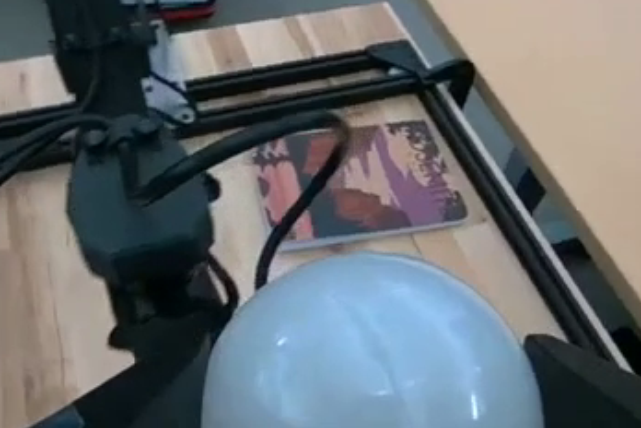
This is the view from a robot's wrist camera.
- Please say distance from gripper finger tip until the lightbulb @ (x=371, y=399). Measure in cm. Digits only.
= 2
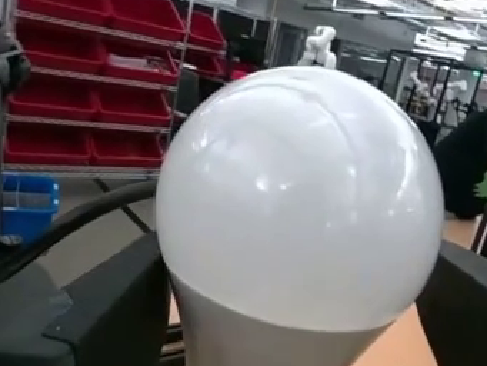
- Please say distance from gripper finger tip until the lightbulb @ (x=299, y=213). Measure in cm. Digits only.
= 3
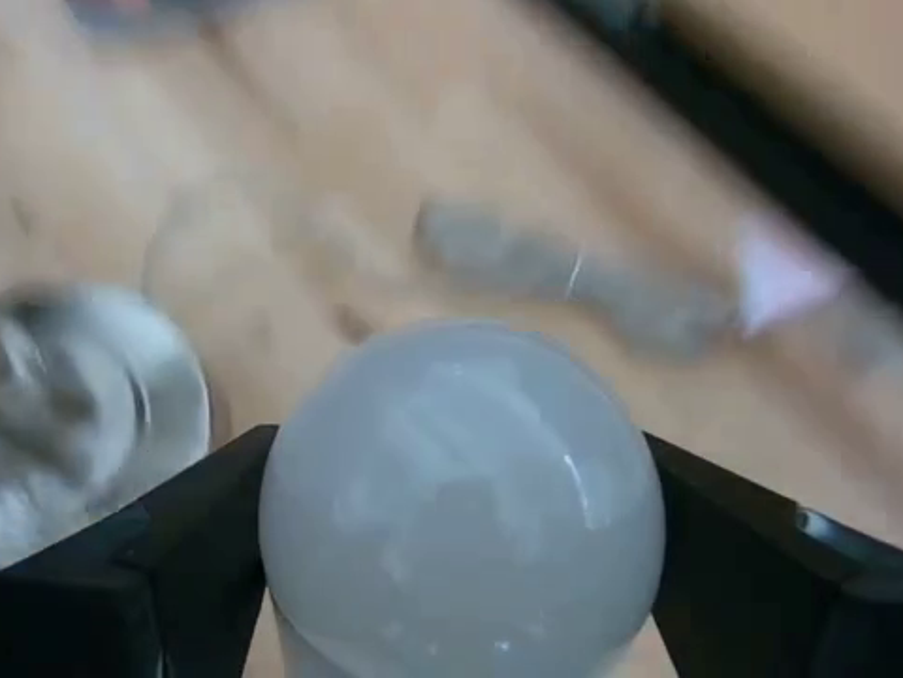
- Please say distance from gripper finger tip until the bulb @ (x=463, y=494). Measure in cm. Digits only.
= 4
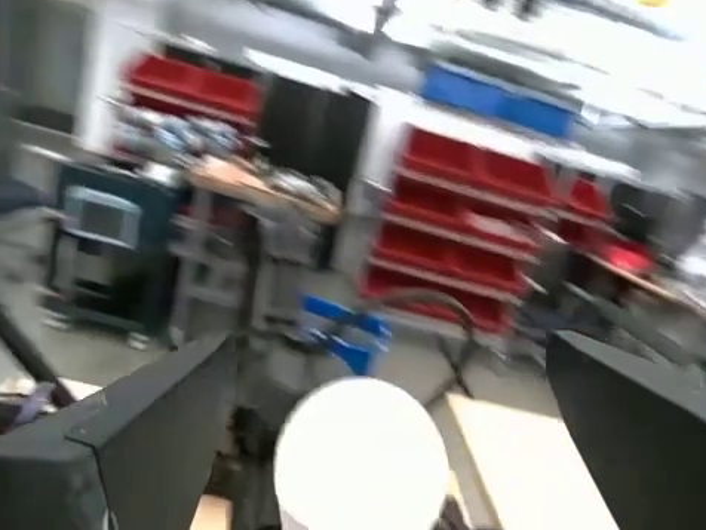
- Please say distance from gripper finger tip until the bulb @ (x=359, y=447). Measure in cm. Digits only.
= 6
